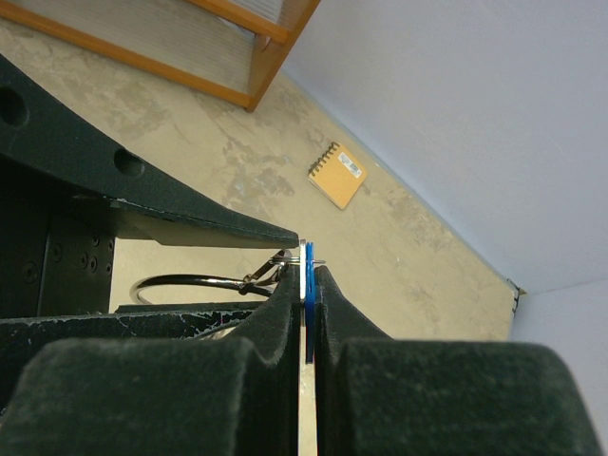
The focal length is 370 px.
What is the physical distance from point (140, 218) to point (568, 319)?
811 mm

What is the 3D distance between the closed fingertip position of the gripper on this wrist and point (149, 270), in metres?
0.355

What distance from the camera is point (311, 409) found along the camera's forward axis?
0.484m

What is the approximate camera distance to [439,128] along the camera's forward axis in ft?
2.105

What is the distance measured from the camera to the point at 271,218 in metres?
0.554

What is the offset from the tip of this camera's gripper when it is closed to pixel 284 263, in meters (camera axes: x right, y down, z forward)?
(-0.009, -0.004, -0.005)

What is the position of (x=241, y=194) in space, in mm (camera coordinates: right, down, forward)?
(-100, -56, 543)

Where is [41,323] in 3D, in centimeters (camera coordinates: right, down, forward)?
(-6.1, 2.1, 8.4)

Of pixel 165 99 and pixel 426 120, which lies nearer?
pixel 165 99

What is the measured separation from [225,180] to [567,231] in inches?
23.72

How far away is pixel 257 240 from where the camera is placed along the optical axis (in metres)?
0.151

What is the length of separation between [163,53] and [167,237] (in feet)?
1.711

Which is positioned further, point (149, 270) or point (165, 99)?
point (165, 99)

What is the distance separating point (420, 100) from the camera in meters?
0.623

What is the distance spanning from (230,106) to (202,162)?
0.382 feet

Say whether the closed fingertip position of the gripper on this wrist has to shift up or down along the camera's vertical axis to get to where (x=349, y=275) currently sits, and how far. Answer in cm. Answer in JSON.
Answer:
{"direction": "down", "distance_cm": 5.2}

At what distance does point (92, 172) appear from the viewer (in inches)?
3.87

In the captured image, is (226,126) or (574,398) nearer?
(574,398)

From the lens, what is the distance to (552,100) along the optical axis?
1.740ft

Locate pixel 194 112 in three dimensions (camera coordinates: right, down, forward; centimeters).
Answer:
(-17.2, -17.8, 54.9)

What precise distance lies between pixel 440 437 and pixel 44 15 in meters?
0.656

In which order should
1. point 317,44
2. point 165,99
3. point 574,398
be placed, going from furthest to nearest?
point 317,44, point 165,99, point 574,398

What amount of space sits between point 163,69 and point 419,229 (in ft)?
1.652

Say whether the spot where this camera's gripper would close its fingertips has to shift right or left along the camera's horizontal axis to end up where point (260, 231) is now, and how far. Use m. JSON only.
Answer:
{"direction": "left", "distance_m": 0.018}

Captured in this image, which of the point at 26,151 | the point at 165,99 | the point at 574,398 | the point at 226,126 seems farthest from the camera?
the point at 226,126

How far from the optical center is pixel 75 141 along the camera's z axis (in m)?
0.094

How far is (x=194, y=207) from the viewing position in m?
0.126
